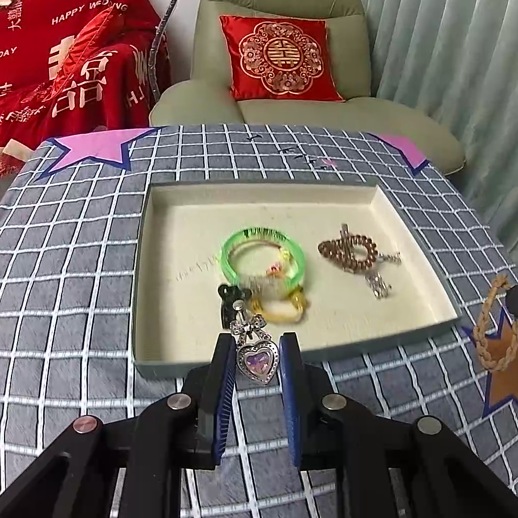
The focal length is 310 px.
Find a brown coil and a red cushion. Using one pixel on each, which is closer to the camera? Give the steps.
Brown coil: pixel (348, 251), depth ~ 31.6 cm
Red cushion: pixel (280, 55), depth ~ 90.7 cm
Depths: 31.6 < 90.7
Closer: brown coil
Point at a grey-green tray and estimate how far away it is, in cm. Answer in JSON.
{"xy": [421, 266], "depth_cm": 31.0}
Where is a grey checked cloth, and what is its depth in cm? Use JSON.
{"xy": [54, 301], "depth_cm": 24.7}
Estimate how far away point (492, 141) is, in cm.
70.9
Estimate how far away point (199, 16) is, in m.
0.944
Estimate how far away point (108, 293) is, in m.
0.262
